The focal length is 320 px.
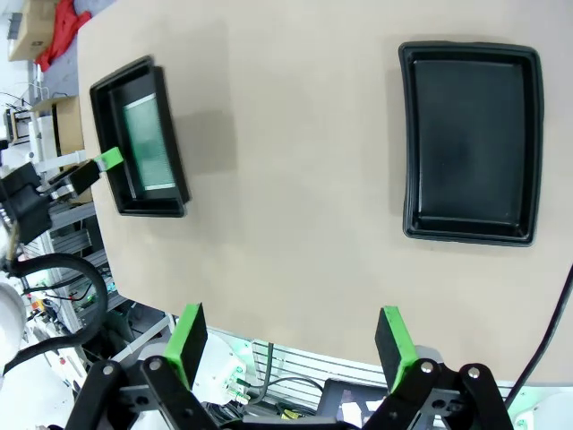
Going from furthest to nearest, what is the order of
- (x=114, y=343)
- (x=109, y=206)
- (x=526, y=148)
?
1. (x=114, y=343)
2. (x=109, y=206)
3. (x=526, y=148)

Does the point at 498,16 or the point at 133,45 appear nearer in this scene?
the point at 498,16

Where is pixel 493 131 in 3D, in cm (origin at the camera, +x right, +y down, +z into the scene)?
(20.6, -9.2, 26.0)

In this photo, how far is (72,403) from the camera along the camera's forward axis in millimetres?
2576

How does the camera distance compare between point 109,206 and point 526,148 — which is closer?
point 526,148

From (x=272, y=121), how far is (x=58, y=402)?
3.788m

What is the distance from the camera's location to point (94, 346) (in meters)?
2.062

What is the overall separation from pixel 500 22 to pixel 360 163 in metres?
0.221

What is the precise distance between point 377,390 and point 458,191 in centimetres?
47.0

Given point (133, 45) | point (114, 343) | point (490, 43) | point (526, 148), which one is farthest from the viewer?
point (114, 343)

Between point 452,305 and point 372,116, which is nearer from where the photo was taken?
point 372,116

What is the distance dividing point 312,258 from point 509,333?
27.4 cm

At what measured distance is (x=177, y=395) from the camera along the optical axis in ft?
0.243

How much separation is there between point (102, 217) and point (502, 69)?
2.311ft

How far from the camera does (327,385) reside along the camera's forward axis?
24.38 inches

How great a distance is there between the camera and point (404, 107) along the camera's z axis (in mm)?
296

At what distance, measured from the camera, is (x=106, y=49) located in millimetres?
450

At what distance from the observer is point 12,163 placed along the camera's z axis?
2.030 meters

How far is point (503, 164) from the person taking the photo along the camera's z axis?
26.5cm

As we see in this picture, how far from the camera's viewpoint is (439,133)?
286 millimetres

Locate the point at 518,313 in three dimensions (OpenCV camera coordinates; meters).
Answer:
(0.276, 0.107, 0.297)

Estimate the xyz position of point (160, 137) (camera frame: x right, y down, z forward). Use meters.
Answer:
(-0.149, -0.103, 0.354)

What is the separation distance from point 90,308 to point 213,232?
145.5 cm
